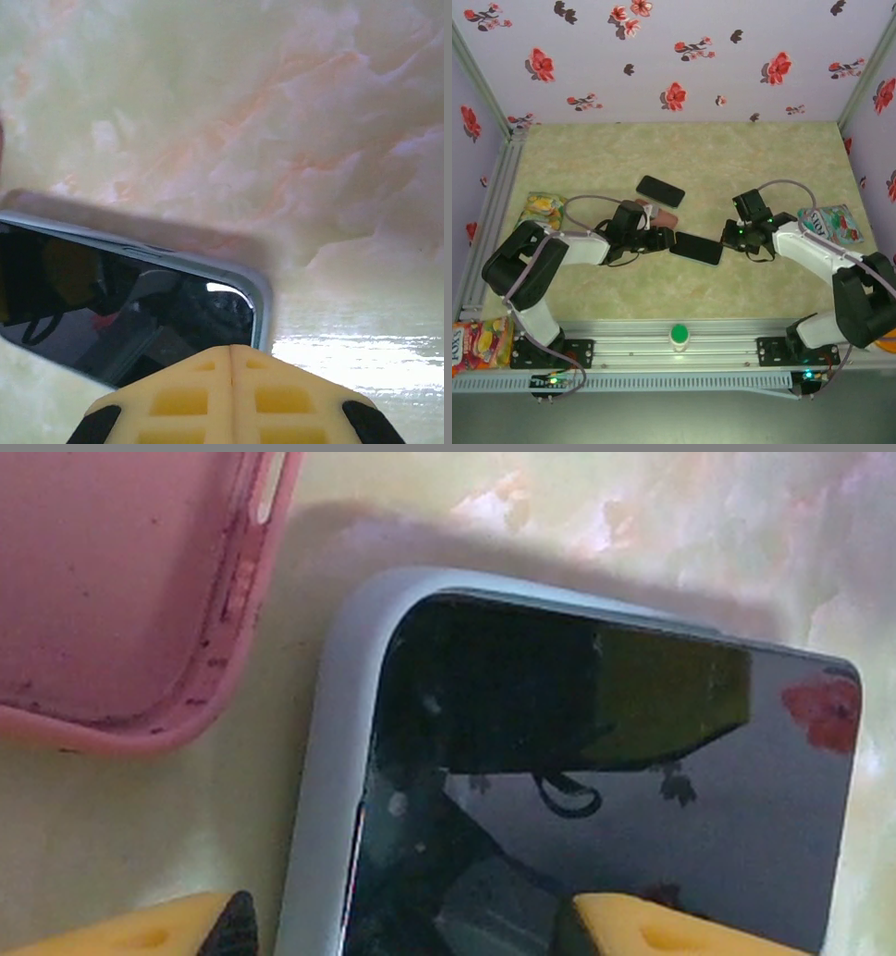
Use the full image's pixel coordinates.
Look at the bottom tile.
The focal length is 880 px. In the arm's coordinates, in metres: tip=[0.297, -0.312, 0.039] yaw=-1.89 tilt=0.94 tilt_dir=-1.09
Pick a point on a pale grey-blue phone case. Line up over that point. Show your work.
Pale grey-blue phone case: at (317, 811)
Going straight down, the gripper lands at: (319, 861)
Offset right in the picture ≈ 0.001 m
Offset up in the picture ≈ 0.006 m
Picture right, in the arm's axes = (cos(yaw), sin(yaw)) = (cos(-1.89), sin(-1.89)) = (-0.314, -0.949)
Picture up, in the arm's axes = (-sin(yaw), cos(yaw)) = (0.949, -0.314)
Move = offset right × picture right + offset up × picture up = 0.001 × (-0.314, -0.949) + 0.006 × (0.949, -0.314) = (0.005, -0.003) m
New position = tip + move = (0.297, -0.312) + (0.005, -0.003) = (0.302, -0.315) m
Distance to move = √(0.005² + (-0.003)²) = 0.006 m
Lined up before the move (within 0.02 m)? 0.006 < 0.02, so yes
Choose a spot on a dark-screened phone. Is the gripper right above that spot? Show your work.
Dark-screened phone: at (619, 764)
Going straight down, the gripper lands at: (319, 861)
Offset right in the picture ≈ 0.055 m
Offset up in the picture ≈ 0.010 m
Picture right, in the arm's axes = (cos(yaw), sin(yaw)) = (cos(-1.89), sin(-1.89)) = (-0.314, -0.949)
Picture up, in the arm's axes = (-sin(yaw), cos(yaw)) = (0.949, -0.314)
Move = offset right × picture right + offset up × picture up = 0.055 × (-0.314, -0.949) + 0.010 × (0.949, -0.314) = (-0.008, -0.055) m
New position = tip + move = (0.297, -0.312) + (-0.008, -0.055) = (0.289, -0.367) m
Distance to move = √((-0.008)² + (-0.055)²) = 0.056 m
Lined up (within 0.02 m)? 0.056 ≥ 0.02, so no
